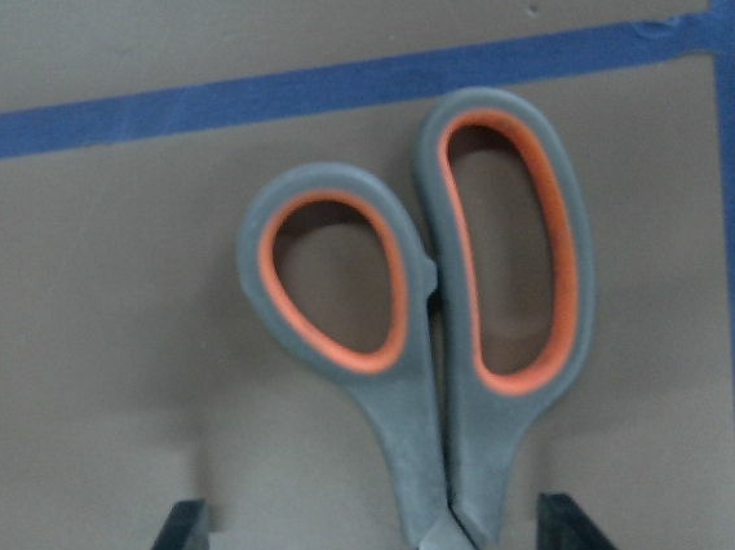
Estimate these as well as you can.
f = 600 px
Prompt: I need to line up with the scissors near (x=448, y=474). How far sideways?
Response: right by 18 mm

